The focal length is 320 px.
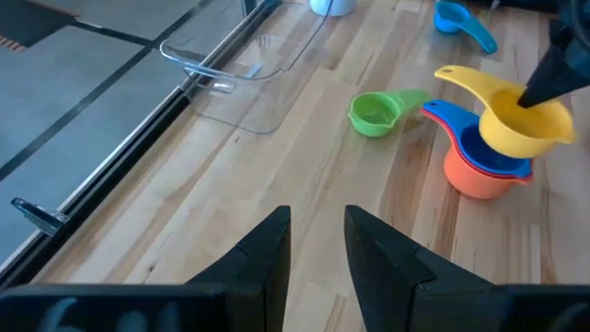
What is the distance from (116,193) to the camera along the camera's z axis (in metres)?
0.398

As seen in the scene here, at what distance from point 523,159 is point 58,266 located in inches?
20.42

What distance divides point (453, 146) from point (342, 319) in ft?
0.760

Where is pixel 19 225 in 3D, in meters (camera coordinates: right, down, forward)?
(-1.179, 0.254, 1.334)

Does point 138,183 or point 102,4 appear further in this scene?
point 102,4

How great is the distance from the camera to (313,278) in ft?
1.094

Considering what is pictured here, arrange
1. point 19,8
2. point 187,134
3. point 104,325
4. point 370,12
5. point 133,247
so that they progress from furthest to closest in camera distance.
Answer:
1. point 19,8
2. point 370,12
3. point 187,134
4. point 133,247
5. point 104,325

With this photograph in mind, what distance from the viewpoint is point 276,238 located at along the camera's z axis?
7.9cm

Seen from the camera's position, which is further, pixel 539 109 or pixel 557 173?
pixel 557 173

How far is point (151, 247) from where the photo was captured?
357 millimetres

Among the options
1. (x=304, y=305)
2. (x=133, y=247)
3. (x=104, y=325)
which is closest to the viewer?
(x=104, y=325)

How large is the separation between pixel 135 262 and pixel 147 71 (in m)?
1.953

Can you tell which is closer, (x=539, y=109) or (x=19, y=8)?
(x=539, y=109)

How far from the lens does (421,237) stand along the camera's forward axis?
0.358 meters

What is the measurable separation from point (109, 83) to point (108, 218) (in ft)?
6.227

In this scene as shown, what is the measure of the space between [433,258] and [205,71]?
0.363 meters

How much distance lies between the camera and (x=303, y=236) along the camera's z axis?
1.187 ft

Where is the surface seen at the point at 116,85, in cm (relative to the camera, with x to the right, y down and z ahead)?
(-108.9, -48.8, 191.5)

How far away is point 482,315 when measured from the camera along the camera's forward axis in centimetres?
4.2

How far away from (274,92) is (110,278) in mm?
334

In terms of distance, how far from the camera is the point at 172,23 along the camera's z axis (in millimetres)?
2339

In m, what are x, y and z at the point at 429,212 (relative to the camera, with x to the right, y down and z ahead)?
(0.159, 0.055, 0.375)

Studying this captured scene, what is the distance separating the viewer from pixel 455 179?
1.245 feet
